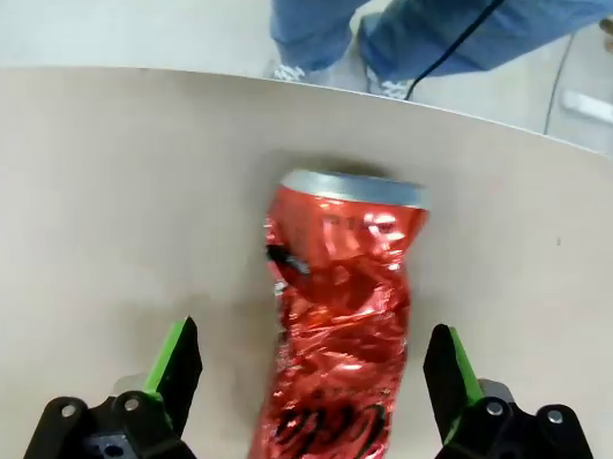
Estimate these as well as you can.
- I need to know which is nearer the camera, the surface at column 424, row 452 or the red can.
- The red can.
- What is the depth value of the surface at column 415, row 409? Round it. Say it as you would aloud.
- Six inches.
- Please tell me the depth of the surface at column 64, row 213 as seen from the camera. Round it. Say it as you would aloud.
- Five inches.
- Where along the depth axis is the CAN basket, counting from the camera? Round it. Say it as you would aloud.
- CAN basket not visible.
